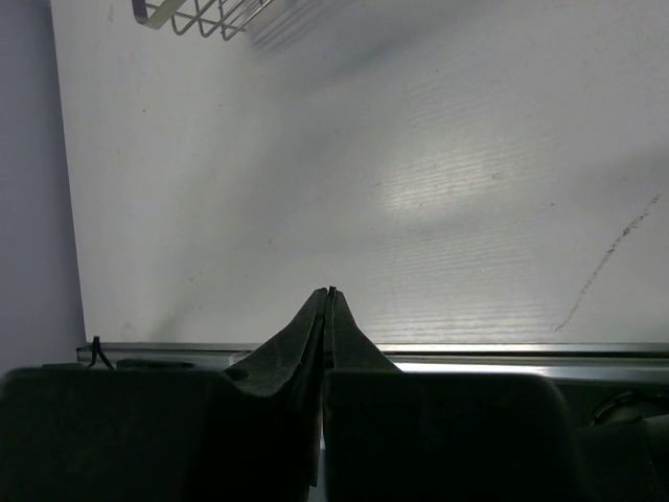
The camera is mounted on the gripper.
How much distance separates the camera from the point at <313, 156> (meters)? 0.396
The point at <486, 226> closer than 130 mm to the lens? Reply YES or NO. NO
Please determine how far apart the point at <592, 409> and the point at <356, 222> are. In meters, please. 0.220
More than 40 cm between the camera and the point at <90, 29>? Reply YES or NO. YES
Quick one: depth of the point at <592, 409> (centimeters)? 24.7
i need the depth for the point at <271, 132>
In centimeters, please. 43.1
